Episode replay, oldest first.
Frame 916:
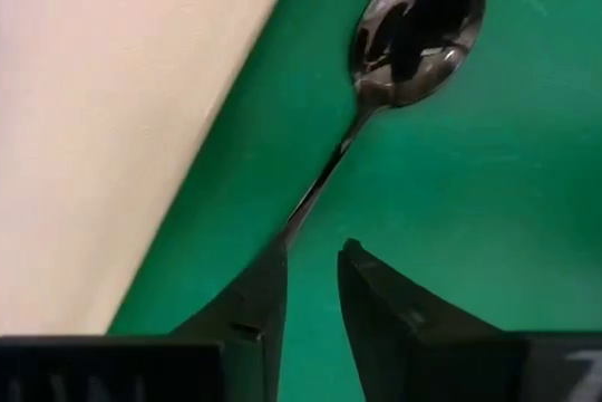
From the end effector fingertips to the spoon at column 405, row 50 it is 8.5 cm.
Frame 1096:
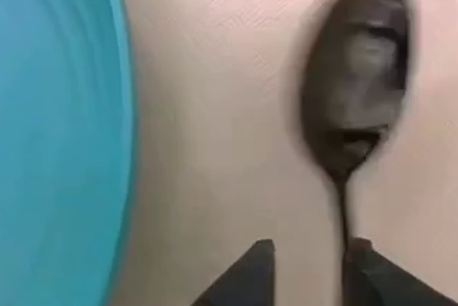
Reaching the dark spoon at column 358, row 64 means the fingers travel 1.2 cm to the right, 4.4 cm up and 3.0 cm forward.
